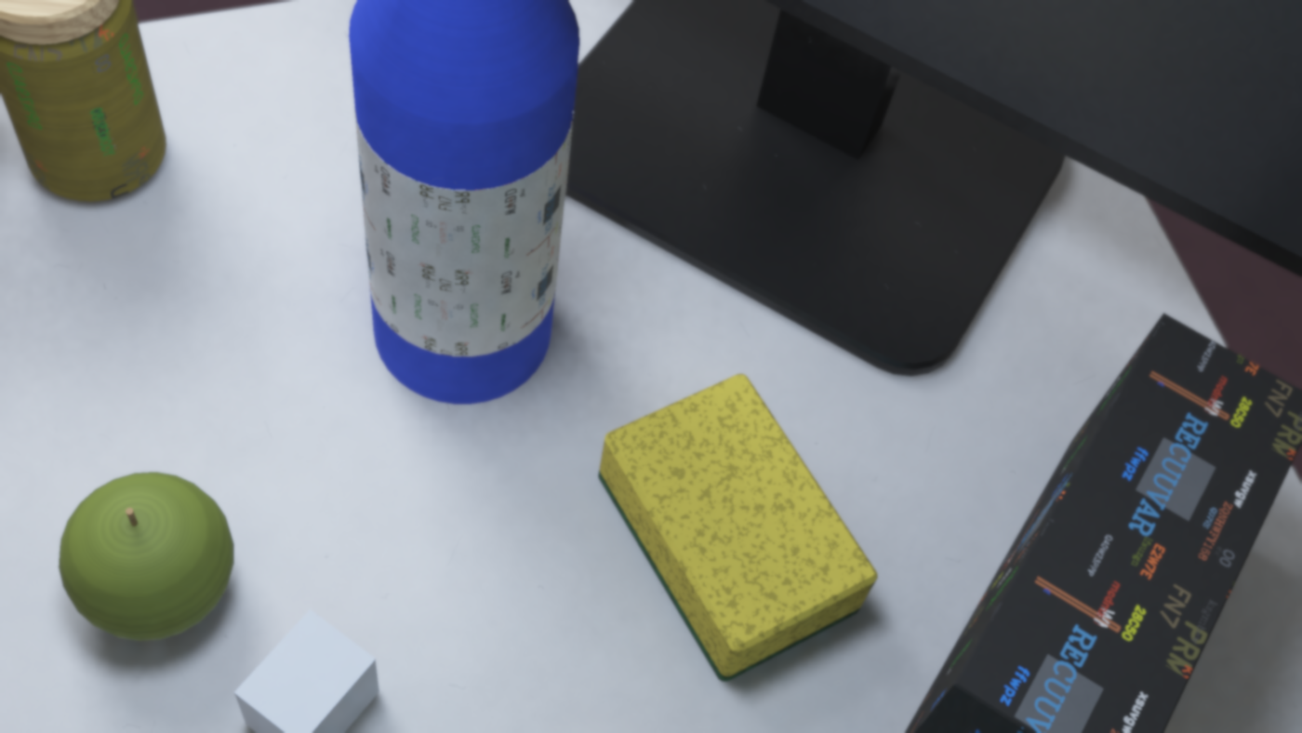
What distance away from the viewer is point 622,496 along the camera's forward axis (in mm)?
634

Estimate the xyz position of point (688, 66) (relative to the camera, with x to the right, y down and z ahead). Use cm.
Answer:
(1.8, -14.3, 76.0)

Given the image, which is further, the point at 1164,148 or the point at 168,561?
the point at 1164,148

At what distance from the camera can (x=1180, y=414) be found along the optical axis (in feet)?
1.893

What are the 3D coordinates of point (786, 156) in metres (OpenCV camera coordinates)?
(0.063, -0.097, 0.739)

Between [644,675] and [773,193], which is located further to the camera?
[773,193]

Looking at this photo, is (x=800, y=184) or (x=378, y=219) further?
(x=800, y=184)

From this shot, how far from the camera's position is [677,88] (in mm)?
752

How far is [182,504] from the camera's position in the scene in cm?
57.4

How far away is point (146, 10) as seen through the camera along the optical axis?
162.1 cm

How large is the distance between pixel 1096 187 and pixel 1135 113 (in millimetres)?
145

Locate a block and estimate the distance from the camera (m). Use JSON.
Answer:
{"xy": [309, 682], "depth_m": 0.564}

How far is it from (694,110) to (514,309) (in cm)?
18.0

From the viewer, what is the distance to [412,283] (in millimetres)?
594

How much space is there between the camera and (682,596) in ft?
2.022

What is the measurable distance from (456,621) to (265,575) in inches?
3.01

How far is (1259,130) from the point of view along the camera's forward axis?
0.595 m

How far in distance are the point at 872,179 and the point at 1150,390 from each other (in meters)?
0.200
